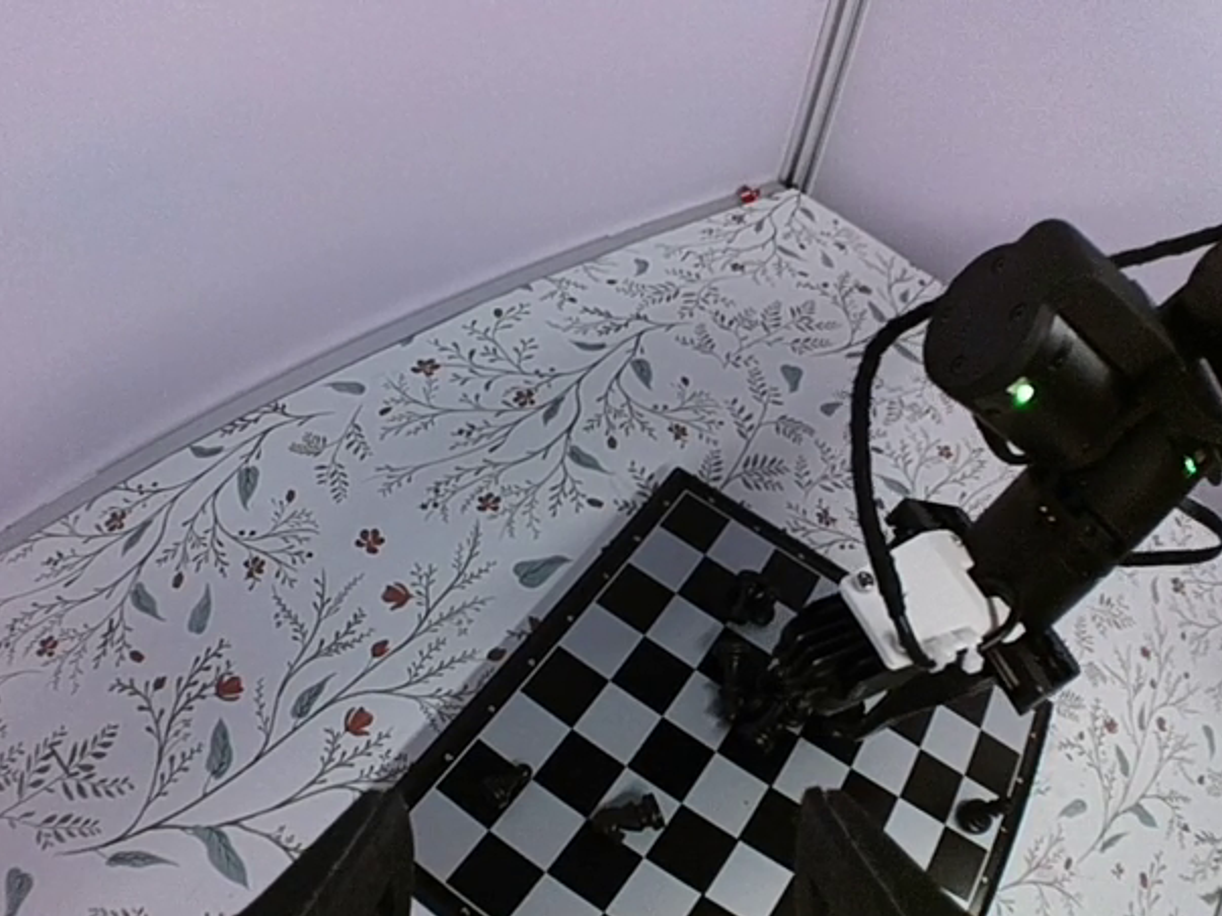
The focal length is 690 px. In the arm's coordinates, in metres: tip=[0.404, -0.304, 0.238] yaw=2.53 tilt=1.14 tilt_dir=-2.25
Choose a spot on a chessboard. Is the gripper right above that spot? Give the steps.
Chessboard: at (600, 708)
Going straight down, the gripper lands at: (539, 909)
Offset right in the picture: about 0.027 m
Offset up in the picture: about 0.098 m
Picture right, in the arm's axes = (cos(yaw), sin(yaw)) = (cos(2.53), sin(2.53)) = (-0.819, 0.574)
Picture up, in the arm's axes = (-sin(yaw), cos(yaw)) = (-0.574, -0.819)
Move = offset right * picture right + offset up * picture up = 0.027 * (-0.819, 0.574) + 0.098 * (-0.574, -0.819) = (-0.078, -0.065) m
New position = tip + move = (0.404, -0.304) + (-0.078, -0.065) = (0.326, -0.369) m
Distance to move = sqrt((-0.078)^2 + (-0.065)^2) = 0.102 m
Lined up (within 0.02 m)? 0.102 >= 0.02, so no
